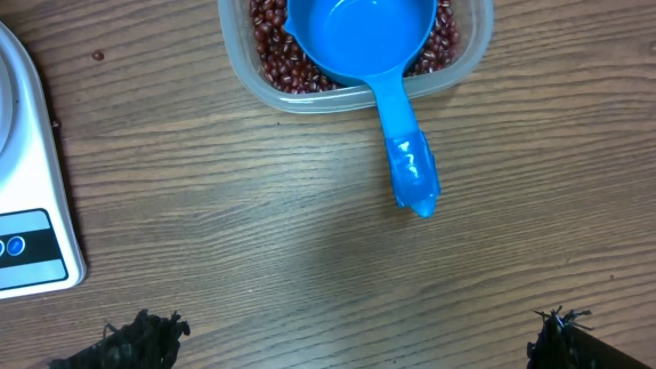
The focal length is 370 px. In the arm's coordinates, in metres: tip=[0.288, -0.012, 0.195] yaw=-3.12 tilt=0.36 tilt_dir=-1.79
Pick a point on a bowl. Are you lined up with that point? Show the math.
Bowl: pixel (346, 98)
Going straight down, the gripper lands at: (338, 228)
Offset right in the image ≈ 0.003 m
Offset up in the image ≈ 0.087 m
Image right, in the arm's axes = (cos(yaw), sin(yaw)) = (cos(-3.12), sin(-3.12)) = (-1.000, -0.022)
Image up, in the arm's axes = (-sin(yaw), cos(yaw)) = (0.022, -1.000)
Move = offset right × image right + offset up × image up = 0.003 × (-1.000, -0.022) + 0.087 × (0.022, -1.000) = (-0.001, -0.087) m
New position = tip + move = (0.288, -0.012) + (-0.001, -0.087) = (0.287, -0.099) m
Distance to move = √((-0.001)² + (-0.087)²) = 0.087 m
Lined up (within 0.02 m)? 0.087 ≥ 0.02, so no
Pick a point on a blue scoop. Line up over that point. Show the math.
Blue scoop: pixel (361, 35)
Going straight down, the gripper lands at: (338, 228)
Offset right in the image ≈ 0.014 m
Offset up in the image ≈ 0.137 m
Image right, in the arm's axes = (cos(yaw), sin(yaw)) = (cos(-3.12), sin(-3.12)) = (-1.000, -0.022)
Image up, in the arm's axes = (-sin(yaw), cos(yaw)) = (0.022, -1.000)
Move = offset right × image right + offset up × image up = 0.014 × (-1.000, -0.022) + 0.137 × (0.022, -1.000) = (-0.011, -0.137) m
New position = tip + move = (0.288, -0.012) + (-0.011, -0.137) = (0.277, -0.149) m
Distance to move = √((-0.011)² + (-0.137)²) = 0.137 m
Lined up before moving (within 0.02 m)? 0.137 ≥ 0.02, so no
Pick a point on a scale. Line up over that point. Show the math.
Scale: pixel (41, 267)
Going straight down, the gripper lands at: (338, 228)
Offset right in the image ≈ -0.217 m
Offset up in the image ≈ -0.027 m
Image right, in the arm's axes = (cos(yaw), sin(yaw)) = (cos(-3.12), sin(-3.12)) = (-1.000, -0.022)
Image up, in the arm's axes = (-sin(yaw), cos(yaw)) = (0.022, -1.000)
Move = offset right × image right + offset up × image up = -0.217 × (-1.000, -0.022) + (-0.027) × (0.022, -1.000) = (0.216, 0.032) m
New position = tip + move = (0.288, -0.012) + (0.216, 0.032) = (0.504, 0.020) m
Distance to move = √(0.216² + 0.032²) = 0.218 m
Lined up before moving (within 0.02 m)? 0.218 ≥ 0.02, so no
